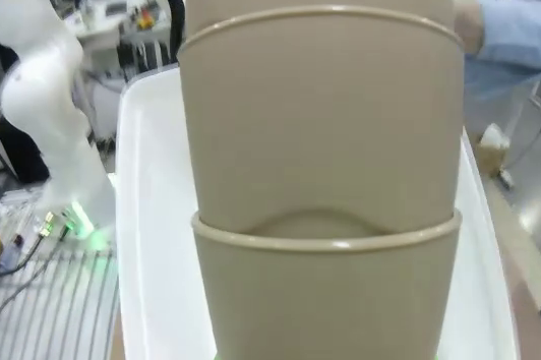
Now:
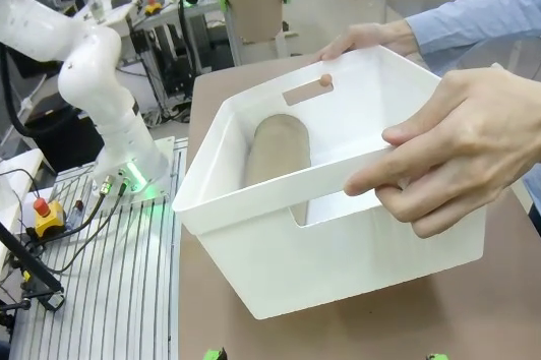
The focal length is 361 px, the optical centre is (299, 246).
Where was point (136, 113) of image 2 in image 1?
[91, 143]
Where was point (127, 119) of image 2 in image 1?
[79, 150]
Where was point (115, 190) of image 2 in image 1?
[57, 232]
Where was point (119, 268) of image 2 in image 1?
[50, 329]
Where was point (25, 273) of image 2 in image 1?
out of view
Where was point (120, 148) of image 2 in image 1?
[66, 184]
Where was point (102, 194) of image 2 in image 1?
[39, 235]
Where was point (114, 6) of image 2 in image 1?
[107, 14]
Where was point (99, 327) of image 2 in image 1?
out of view
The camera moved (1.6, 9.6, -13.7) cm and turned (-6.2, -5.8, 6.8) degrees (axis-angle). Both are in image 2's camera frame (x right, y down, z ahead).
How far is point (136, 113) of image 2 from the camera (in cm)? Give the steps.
Same point in image 1: (91, 143)
Lens distortion: too large to triangulate
Depth by eye ~ 76.3 cm
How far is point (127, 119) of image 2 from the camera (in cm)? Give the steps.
Same point in image 1: (79, 150)
Lens distortion: too large to triangulate
Depth by eye ~ 73.3 cm
